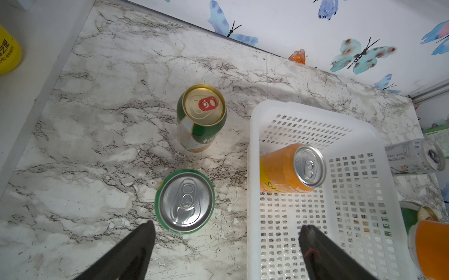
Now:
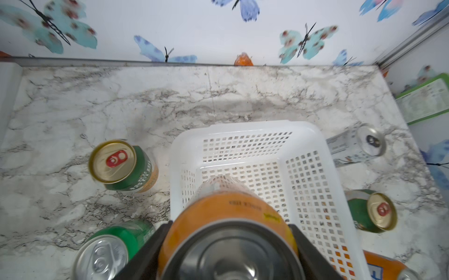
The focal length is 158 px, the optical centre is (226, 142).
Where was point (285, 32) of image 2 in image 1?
[348, 40]
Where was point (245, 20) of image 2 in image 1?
[319, 17]
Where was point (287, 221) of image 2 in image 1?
[324, 217]
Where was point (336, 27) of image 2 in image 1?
[394, 49]
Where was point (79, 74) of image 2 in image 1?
[148, 21]
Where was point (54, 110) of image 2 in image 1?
[120, 49]
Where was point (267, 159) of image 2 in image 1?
hidden
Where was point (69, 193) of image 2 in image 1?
[123, 133]
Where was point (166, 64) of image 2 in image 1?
[228, 38]
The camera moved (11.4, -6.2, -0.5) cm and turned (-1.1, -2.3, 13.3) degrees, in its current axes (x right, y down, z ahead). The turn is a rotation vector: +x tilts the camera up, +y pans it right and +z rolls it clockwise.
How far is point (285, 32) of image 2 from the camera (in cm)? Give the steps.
In image 1: (348, 40)
Lens distortion: small, but non-square pixels can throw off triangulation
Estimated depth ≈ 37.8 cm
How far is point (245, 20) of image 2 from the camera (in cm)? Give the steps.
In image 1: (319, 17)
Lens distortion: small, but non-square pixels can throw off triangulation
Estimated depth ≈ 33.9 cm
